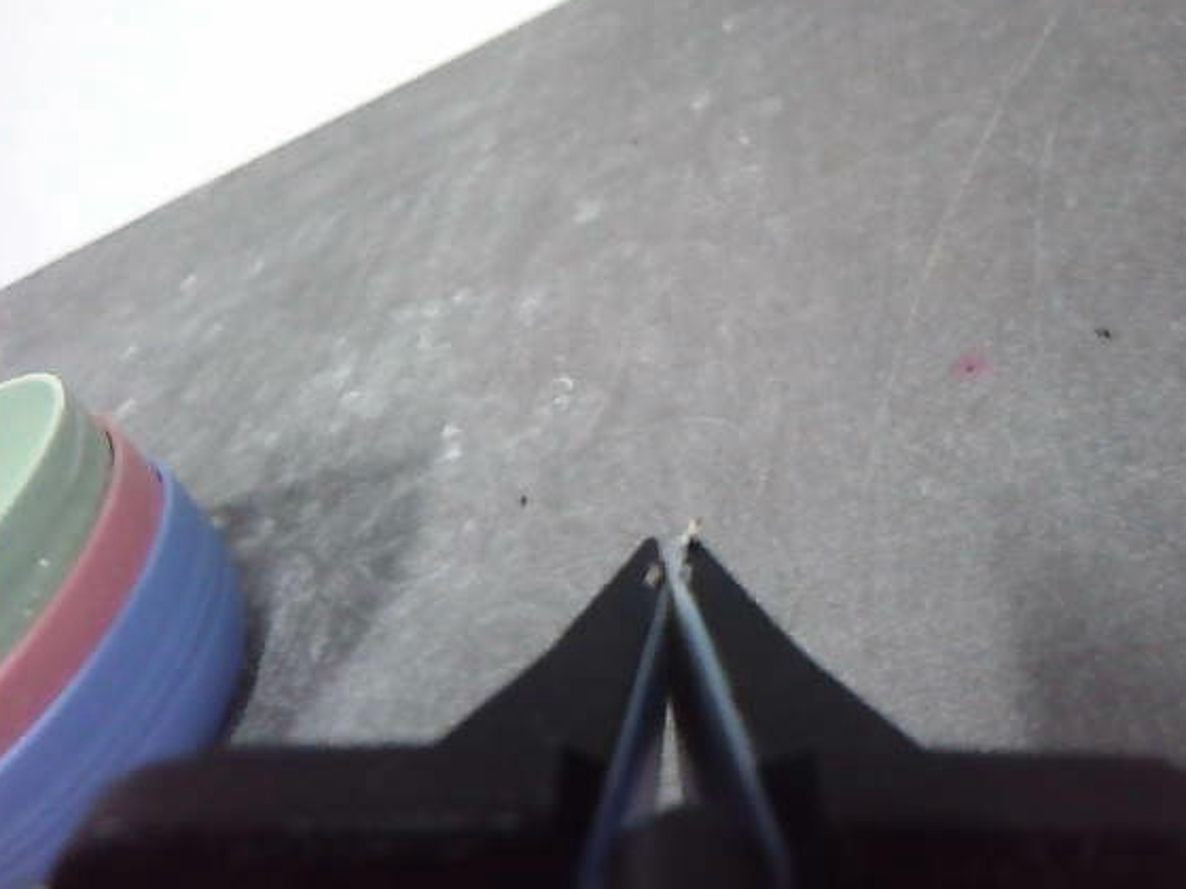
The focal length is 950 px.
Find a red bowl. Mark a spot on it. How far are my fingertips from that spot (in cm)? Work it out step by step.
Where the fingertips would meet: at (670, 562), depth ≈ 13.4 cm
Red bowl: at (68, 629), depth ≈ 25.8 cm
Ahead = object depth − fingertip depth = 25.8 − 13.4 = 12.4 cm
Right of the fingertips ≈ -16.2 cm
Down from the fingertips ≈ 4.2 cm
Total distance = √(ahead² + right² + down²) = √(12.4² + (-16.2)² + 4.2²) = 20.8 cm
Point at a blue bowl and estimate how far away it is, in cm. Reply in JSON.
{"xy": [149, 697], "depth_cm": 27.8}
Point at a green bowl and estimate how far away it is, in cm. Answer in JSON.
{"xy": [45, 449], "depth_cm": 26.5}
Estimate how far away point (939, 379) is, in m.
0.29
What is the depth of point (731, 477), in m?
0.30
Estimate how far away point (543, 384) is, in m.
0.39
